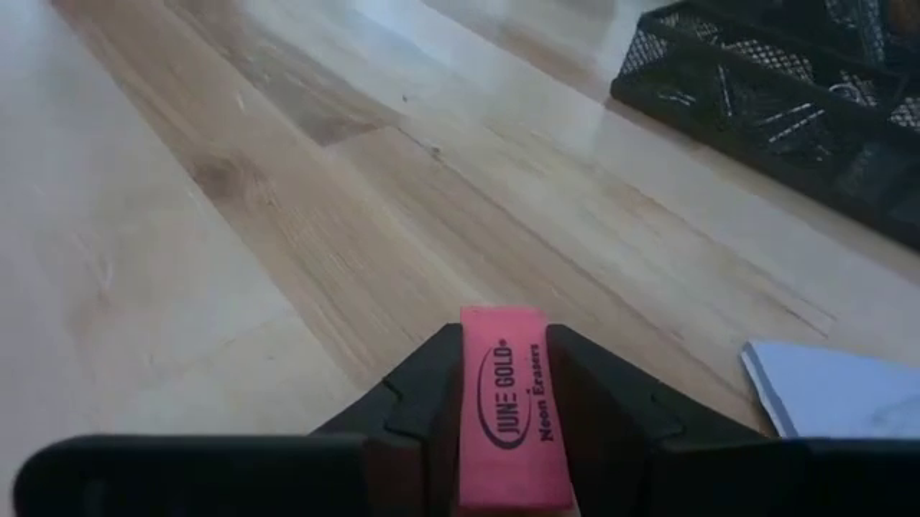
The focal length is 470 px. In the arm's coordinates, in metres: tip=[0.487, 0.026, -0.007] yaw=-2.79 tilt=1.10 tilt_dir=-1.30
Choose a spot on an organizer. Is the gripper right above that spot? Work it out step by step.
Organizer: pixel (785, 94)
Going straight down, the gripper lands at: (506, 339)
Offset right in the picture: about 0.115 m
Offset up in the picture: about 0.109 m
Picture right, in the arm's axes = (cos(yaw), sin(yaw)) = (cos(-2.79), sin(-2.79)) = (-0.939, -0.344)
Picture up, in the arm's axes = (-sin(yaw), cos(yaw)) = (0.344, -0.939)
Move = offset right * picture right + offset up * picture up = 0.115 * (-0.939, -0.344) + 0.109 * (0.344, -0.939) = (-0.070, -0.142) m
Goal = tip + move = (0.487, 0.026) + (-0.070, -0.142) = (0.417, -0.116) m
Length of the move = sqrt((-0.070)^2 + (-0.142)^2) = 0.158 m
Lined up (within 0.02 m)? 0.158 >= 0.02, so no
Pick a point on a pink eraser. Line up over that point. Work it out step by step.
Pink eraser: pixel (506, 402)
Going straight down, the gripper lands at: (506, 339)
Offset right in the picture: about -0.002 m
Offset up in the picture: about -0.018 m
Picture right, in the arm's axes = (cos(yaw), sin(yaw)) = (cos(-2.79), sin(-2.79)) = (-0.939, -0.344)
Picture up, in the arm's axes = (-sin(yaw), cos(yaw)) = (0.344, -0.939)
Move = offset right * picture right + offset up * picture up = -0.002 * (-0.939, -0.344) + (-0.018) * (0.344, -0.939) = (-0.004, 0.018) m
Goal = tip + move = (0.487, 0.026) + (-0.004, 0.018) = (0.483, 0.044) m
Length of the move = sqrt((-0.004)^2 + 0.018^2) = 0.018 m
Lined up already (within 0.02 m)? 0.018 < 0.02, so yes
